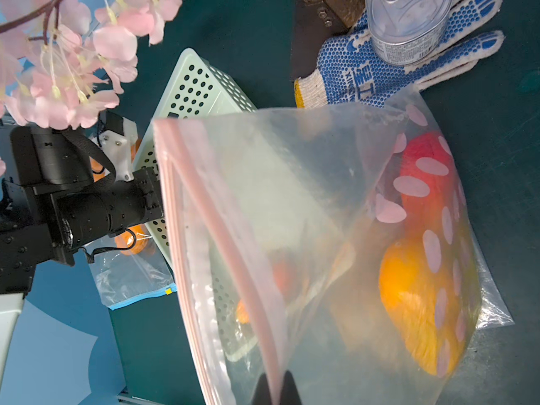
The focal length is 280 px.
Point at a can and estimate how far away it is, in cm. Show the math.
Location: (406, 25)
Endpoints: (369, 32), (443, 32)
Apparent size = 443 - 369 = 74 px
Real size ~ 6.6 cm
Depth = focal length * real size / apparent size = 280 * 6.6 / 74 = 25.0 cm
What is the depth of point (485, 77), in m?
0.28
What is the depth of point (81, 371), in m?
0.72
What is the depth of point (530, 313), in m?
0.29
